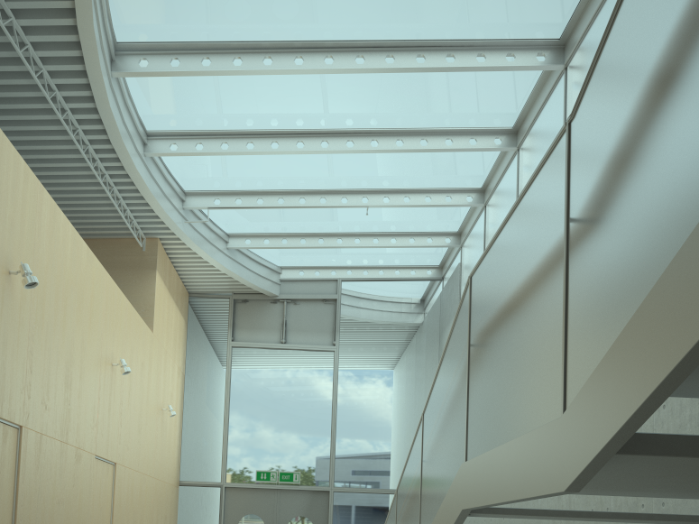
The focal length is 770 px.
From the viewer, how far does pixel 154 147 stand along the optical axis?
9.89m

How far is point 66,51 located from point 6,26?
1.60 feet

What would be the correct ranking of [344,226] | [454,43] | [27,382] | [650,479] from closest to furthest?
[650,479], [27,382], [454,43], [344,226]

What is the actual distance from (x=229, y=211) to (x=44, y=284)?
221 inches

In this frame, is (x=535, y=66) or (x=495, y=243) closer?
(x=495, y=243)

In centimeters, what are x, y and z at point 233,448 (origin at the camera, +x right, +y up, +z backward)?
(-213, -331, -1366)

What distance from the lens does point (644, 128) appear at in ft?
7.09

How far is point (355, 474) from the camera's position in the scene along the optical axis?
13623 mm

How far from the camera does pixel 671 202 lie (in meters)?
1.93

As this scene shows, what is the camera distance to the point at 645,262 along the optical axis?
2.03m

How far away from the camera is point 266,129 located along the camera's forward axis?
32.6 ft

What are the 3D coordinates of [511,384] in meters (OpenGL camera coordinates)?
(0.67, -0.49, -3.17)

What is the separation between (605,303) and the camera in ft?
7.39

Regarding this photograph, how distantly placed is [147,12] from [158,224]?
3970 mm

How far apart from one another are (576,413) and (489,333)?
1.37 meters

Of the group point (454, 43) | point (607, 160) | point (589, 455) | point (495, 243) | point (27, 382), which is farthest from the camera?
point (454, 43)

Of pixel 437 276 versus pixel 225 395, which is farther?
pixel 437 276

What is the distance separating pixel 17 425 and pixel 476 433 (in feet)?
13.2

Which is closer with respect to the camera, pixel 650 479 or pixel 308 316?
pixel 650 479

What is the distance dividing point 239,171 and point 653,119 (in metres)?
9.16

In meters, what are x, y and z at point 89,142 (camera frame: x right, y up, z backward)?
(-2.84, 1.24, -9.02)

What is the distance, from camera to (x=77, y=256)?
7737 millimetres

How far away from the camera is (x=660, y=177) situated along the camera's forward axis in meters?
2.01
